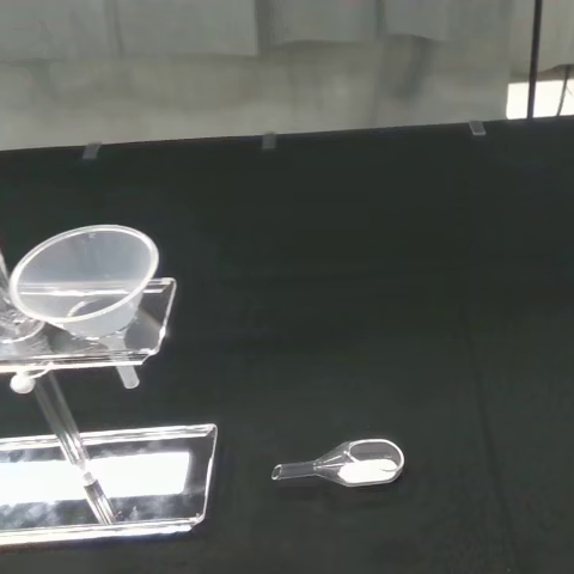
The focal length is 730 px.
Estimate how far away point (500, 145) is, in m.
1.004
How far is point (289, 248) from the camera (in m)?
0.837
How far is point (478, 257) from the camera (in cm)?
81.1
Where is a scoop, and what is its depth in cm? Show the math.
Position in the image: (346, 464)
Edge pixels: (273, 471), (404, 459)
Size in the image = sqrt((404 - 273)**2 + (471 - 459)**2) = 132 px
Real size ~ 10.7 cm
Depth = focal length * real size / size in the image = 730 * 10.7 / 132 = 59.2 cm
